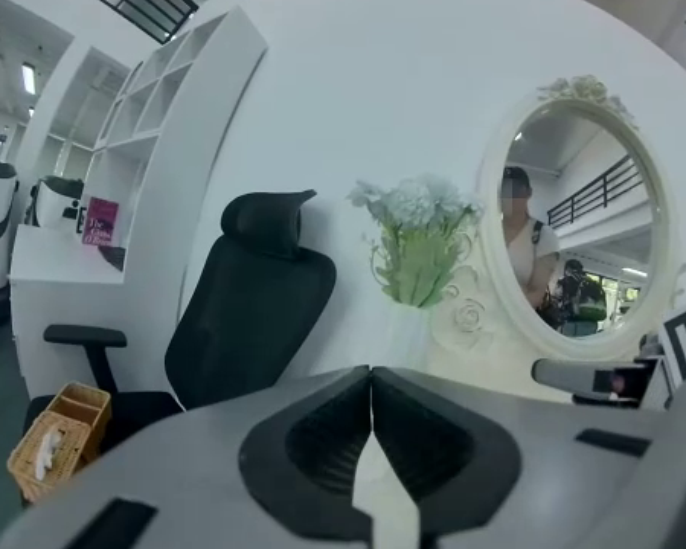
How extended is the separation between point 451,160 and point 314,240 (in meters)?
0.409

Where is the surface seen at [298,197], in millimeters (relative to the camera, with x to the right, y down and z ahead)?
(-102, -170, 493)

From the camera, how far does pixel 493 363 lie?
408 millimetres

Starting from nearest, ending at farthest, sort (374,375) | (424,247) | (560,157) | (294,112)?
(374,375) → (424,247) → (560,157) → (294,112)

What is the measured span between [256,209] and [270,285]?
0.678 feet

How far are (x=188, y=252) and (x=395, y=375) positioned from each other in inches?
39.15

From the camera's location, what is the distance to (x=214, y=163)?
831 millimetres

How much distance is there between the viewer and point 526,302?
37.5 centimetres

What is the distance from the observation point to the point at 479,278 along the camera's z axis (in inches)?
16.59

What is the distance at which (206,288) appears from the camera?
655mm

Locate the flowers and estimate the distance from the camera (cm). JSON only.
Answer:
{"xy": [413, 224], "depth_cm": 20.2}

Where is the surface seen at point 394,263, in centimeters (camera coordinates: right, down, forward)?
(5.1, -1.1, 22.5)

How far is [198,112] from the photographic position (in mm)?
677

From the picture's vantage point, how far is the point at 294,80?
27.29 inches

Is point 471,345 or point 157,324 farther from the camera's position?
point 157,324

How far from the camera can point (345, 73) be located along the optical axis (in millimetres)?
604

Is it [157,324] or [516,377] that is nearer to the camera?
[516,377]

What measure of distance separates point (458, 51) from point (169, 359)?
4.275 ft
